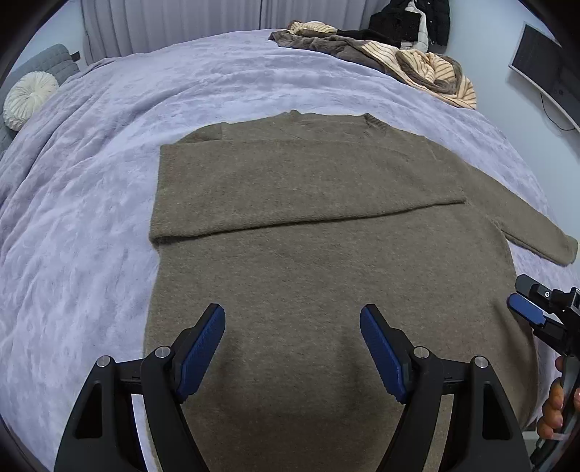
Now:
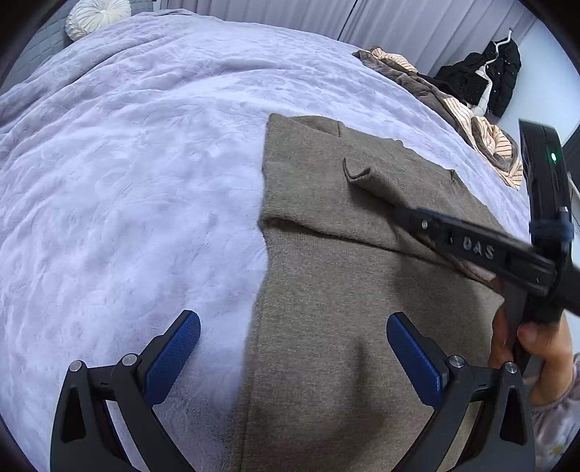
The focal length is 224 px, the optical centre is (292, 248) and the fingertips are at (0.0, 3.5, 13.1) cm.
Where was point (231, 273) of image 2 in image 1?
[138, 287]
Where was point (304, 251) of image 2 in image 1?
[180, 255]
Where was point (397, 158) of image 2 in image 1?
[289, 130]
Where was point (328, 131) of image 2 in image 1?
[210, 138]
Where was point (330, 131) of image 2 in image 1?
[212, 137]
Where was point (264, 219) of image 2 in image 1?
[152, 241]
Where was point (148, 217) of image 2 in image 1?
[90, 266]
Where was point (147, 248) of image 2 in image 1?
[93, 287]
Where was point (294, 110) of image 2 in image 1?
[183, 131]
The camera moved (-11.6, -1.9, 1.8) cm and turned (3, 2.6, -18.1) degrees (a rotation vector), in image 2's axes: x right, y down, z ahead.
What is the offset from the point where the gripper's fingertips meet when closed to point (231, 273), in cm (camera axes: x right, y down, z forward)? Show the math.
In image 1: (138, 287)
Lens distortion: too large to triangulate
Depth by eye ≈ 14.4 cm
Right of the camera = (x − centre x) × depth ÷ focal length = (231 − 292) × 14.4 ÷ 224 = -3.9 cm
Down from the camera = (y − centre y) × depth ÷ focal length = (273 − 248) × 14.4 ÷ 224 = 1.6 cm
From the fingertips = (right, down, depth) − fingertips = (-3.9, 1.6, 14.4) − (0.0, 3.5, 13.1) = (-3.9, -1.9, 1.3) cm
Between the fingers? no
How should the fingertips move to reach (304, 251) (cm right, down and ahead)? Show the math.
In image 1: (180, 255)
Lens distortion: too large to triangulate
Depth by eye ≈ 16.2 cm
Right of the camera = (x − centre x) × depth ÷ focal length = (304 − 292) × 16.2 ÷ 224 = 0.9 cm
Down from the camera = (y − centre y) × depth ÷ focal length = (251 − 248) × 16.2 ÷ 224 = 0.2 cm
From the fingertips = (right, down, depth) − fingertips = (0.9, 0.2, 16.2) − (0.0, 3.5, 13.1) = (0.9, -3.3, 3.1) cm
Between the fingers? no
